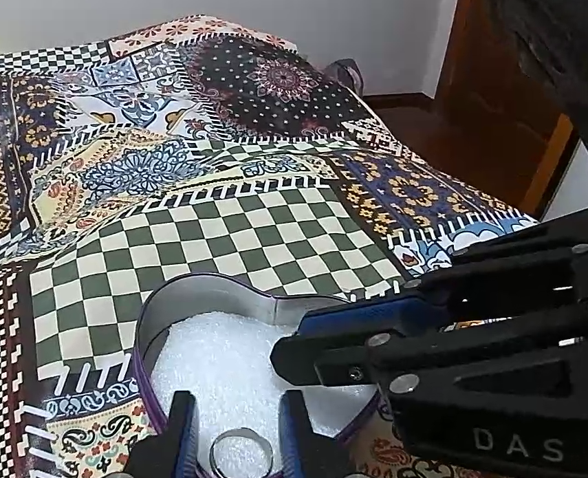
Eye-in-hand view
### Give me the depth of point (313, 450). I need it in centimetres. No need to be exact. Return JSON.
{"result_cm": 9}

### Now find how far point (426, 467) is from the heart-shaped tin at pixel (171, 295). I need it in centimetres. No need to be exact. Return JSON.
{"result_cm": 13}

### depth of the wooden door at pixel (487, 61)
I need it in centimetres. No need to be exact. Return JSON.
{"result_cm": 173}

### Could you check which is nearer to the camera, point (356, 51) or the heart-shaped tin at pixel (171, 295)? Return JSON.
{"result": "heart-shaped tin at pixel (171, 295)"}

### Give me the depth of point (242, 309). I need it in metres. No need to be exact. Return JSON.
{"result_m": 0.19}

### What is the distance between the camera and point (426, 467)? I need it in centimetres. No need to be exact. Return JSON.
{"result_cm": 15}

